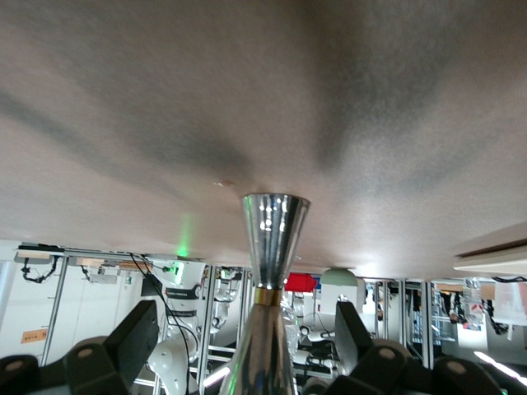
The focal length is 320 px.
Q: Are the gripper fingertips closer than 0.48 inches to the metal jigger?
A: No.
